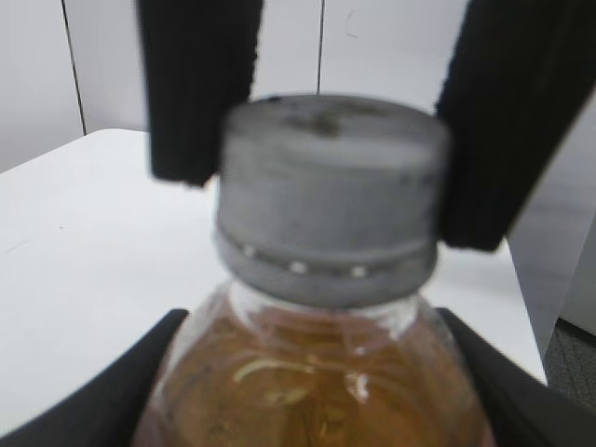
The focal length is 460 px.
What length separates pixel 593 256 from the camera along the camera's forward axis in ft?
3.693

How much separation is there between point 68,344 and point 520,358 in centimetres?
30.0

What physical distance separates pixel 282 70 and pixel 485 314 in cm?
43.6

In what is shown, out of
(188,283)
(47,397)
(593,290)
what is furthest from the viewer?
(593,290)

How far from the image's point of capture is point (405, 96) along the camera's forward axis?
62.0cm

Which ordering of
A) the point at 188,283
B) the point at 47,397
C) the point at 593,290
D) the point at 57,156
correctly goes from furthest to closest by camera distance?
the point at 593,290 > the point at 57,156 > the point at 188,283 > the point at 47,397

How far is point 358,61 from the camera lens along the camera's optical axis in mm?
618

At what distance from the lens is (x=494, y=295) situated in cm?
37.0

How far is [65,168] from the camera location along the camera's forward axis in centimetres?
56.8

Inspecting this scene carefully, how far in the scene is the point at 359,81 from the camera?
62.7 centimetres

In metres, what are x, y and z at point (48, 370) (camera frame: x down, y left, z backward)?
(0.100, 0.153, -0.285)

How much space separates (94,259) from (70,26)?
403 millimetres

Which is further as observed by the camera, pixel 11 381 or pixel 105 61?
pixel 105 61

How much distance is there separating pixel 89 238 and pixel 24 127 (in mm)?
293

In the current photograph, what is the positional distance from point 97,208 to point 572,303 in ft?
3.985

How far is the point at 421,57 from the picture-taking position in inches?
23.36

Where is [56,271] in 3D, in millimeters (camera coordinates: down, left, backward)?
(52, 198, -379)

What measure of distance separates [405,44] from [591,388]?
1.047m

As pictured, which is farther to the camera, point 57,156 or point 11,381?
point 57,156

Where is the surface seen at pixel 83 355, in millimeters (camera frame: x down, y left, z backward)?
(95, 138, -297)

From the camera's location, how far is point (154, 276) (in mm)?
378

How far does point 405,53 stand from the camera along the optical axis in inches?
23.49
